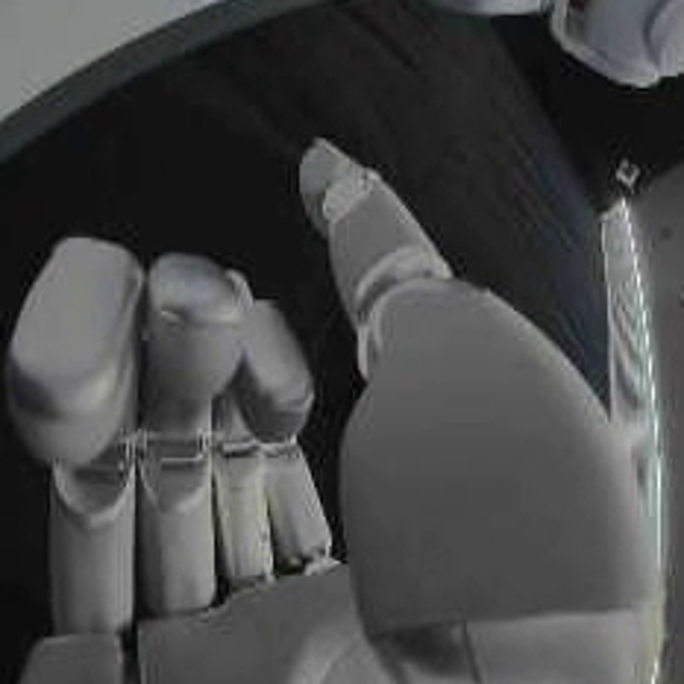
Guess how far the spot at pixel [553, 212] is from the lens. (Unit: centimeters)
181 centimeters
depth from camera for the spot at pixel [656, 195]
(Unit: centimeters)
207 centimeters
What's the front-to-back distance from the spot at pixel [10, 113] to the spot at pixel [477, 262], relative to the camera? (Unit: centimeters)
109 centimeters
What distance separates the spot at pixel [626, 212] from the camera? (Unit: centimeters)
224 centimeters
In this picture, how far from the camera is the spot at pixel [13, 57]? (Unit: centimeters)
14 centimeters
Quick one: depth of the spot at pixel [653, 347]? (Unit: centimeters)
153 centimeters
Between the spot at pixel [653, 347] and the spot at pixel [477, 262], what's the distance? (Unit: centimeters)
109 centimeters
Say how far the spot at pixel [553, 212] is from the spot at pixel [656, 195]. (Unit: centimeters)
106 centimeters
